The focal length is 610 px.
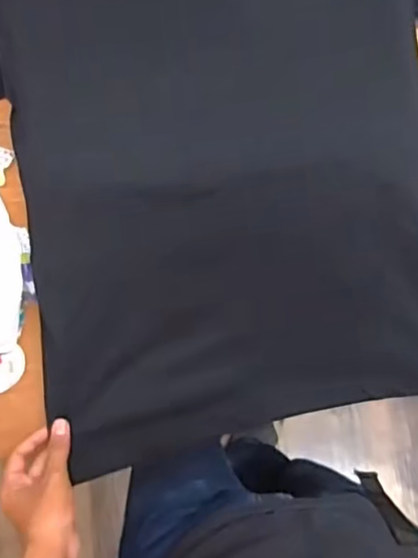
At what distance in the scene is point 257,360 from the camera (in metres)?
0.745

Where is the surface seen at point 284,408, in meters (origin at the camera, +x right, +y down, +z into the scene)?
(0.093, 0.159, 0.755)

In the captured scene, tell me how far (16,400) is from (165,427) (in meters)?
0.177

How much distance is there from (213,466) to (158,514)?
101mm

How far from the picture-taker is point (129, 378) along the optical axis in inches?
28.17

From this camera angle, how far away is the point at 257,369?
2.451 feet

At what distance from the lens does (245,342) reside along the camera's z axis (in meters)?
0.741

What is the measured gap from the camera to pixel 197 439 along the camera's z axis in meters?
0.759

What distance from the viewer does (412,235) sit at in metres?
0.658

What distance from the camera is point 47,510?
1.952 ft

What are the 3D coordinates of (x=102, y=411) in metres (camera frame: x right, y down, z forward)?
(-0.122, 0.153, 0.706)

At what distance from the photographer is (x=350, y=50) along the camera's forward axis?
2.113 feet

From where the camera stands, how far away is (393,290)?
27.13 inches

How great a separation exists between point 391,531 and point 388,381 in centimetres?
21.3

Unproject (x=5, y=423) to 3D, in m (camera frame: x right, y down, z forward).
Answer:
(-0.235, 0.168, 0.713)

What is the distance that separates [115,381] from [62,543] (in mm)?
184
